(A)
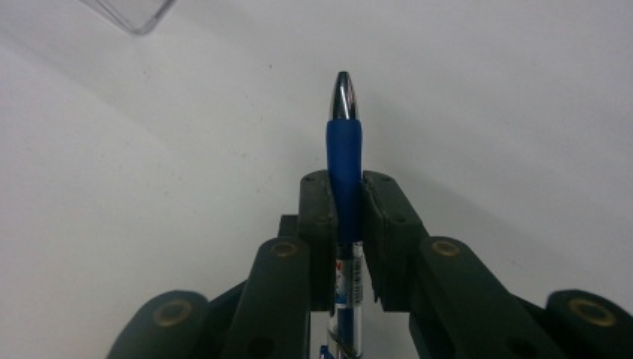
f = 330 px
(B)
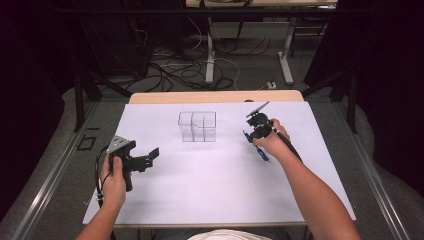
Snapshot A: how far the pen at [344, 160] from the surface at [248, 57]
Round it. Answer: about 4 inches
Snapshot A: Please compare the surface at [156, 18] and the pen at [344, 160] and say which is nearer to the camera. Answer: the pen at [344, 160]
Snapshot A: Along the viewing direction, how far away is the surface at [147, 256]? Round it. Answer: about 5 inches
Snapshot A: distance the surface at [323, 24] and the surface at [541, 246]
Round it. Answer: about 5 inches
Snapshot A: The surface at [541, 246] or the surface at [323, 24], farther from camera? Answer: the surface at [323, 24]
